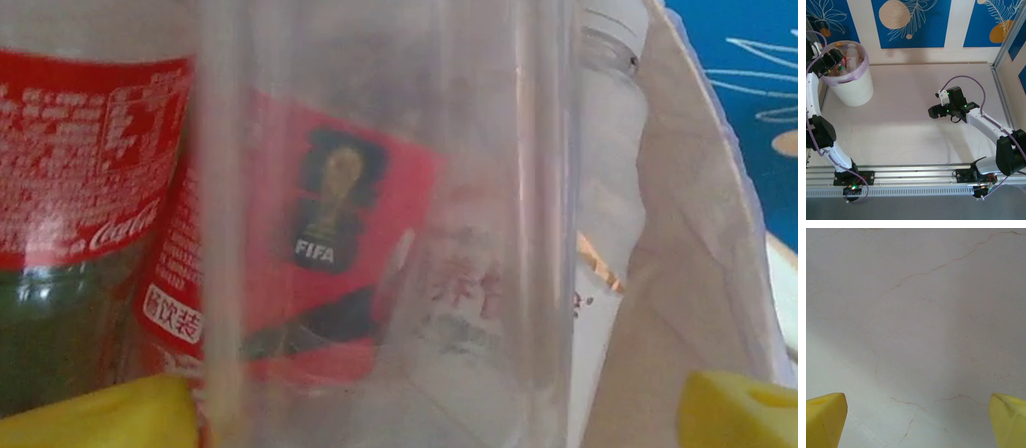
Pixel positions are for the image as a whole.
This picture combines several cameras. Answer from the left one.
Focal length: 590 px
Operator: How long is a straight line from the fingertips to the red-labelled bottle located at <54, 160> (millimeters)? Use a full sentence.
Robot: The distance from the fingertips to the red-labelled bottle located at <54, 160> is 79 millimetres.
